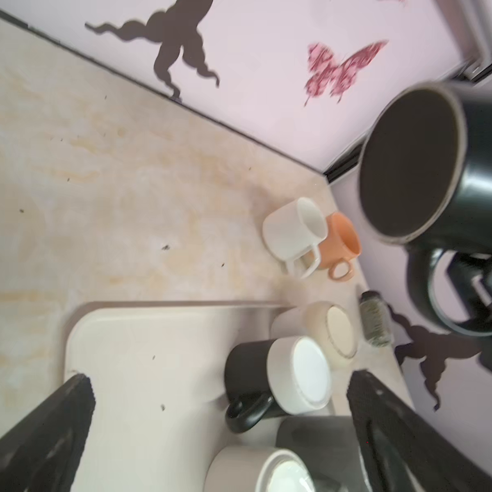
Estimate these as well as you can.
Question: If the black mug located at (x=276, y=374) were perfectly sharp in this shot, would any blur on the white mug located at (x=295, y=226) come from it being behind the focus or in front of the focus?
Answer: behind the focus

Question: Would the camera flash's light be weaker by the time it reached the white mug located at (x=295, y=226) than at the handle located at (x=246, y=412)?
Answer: yes

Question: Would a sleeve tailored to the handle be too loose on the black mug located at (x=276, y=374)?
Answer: no

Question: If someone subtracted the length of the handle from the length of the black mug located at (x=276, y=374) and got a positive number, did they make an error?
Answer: no

